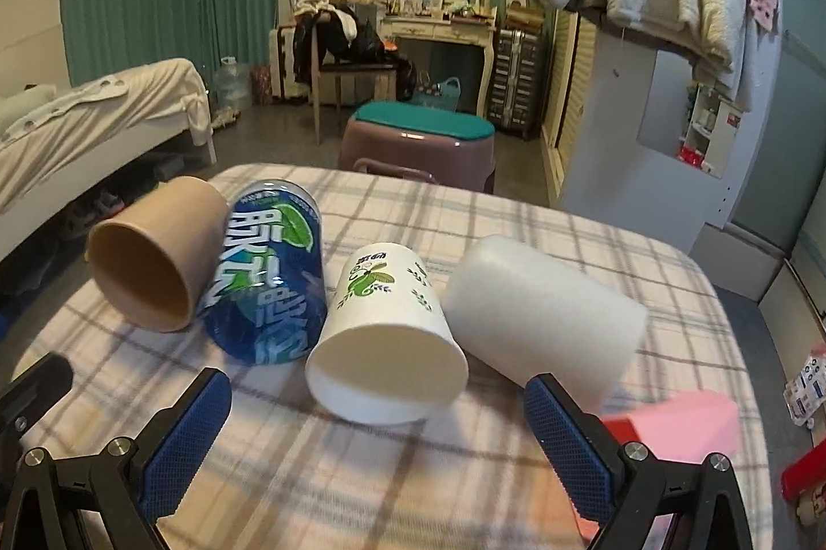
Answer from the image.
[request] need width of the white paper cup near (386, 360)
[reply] about 6.5cm
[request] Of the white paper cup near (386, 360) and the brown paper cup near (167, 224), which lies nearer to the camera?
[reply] the white paper cup
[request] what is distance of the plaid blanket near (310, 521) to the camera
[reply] about 12.9cm
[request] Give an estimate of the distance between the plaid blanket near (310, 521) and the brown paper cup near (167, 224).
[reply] about 17.8cm
